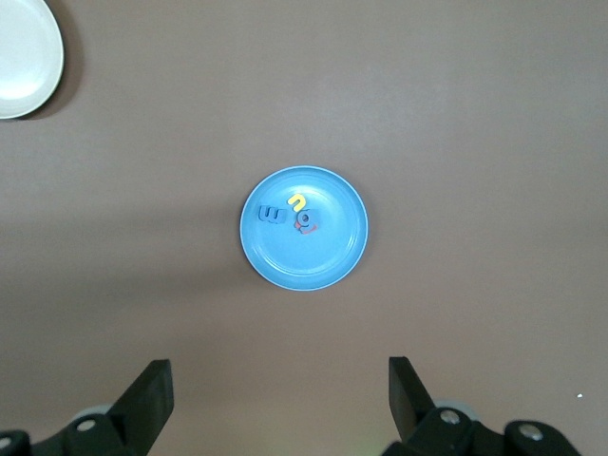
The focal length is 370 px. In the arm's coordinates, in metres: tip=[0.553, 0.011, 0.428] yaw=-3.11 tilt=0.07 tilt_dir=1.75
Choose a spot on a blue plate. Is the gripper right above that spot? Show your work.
Blue plate: at (305, 218)
Going straight down, the gripper lands at: (294, 218)
Offset right in the image ≈ 0.018 m
Offset up in the image ≈ 0.001 m
Image right, in the arm's axes = (cos(yaw), sin(yaw)) = (cos(-3.11), sin(-3.11)) = (-1.000, -0.032)
Image up, in the arm's axes = (-sin(yaw), cos(yaw)) = (0.032, -1.000)
Move = offset right × image right + offset up × image up = 0.018 × (-1.000, -0.032) + 0.001 × (0.032, -1.000) = (-0.018, -0.002) m
Target = tip + move = (0.553, 0.011) + (-0.018, -0.002) = (0.535, 0.009) m
Distance to move = √((-0.018)² + (-0.002)²) = 0.018 m
Lined up (within 0.02 m)? 0.018 < 0.02, so yes
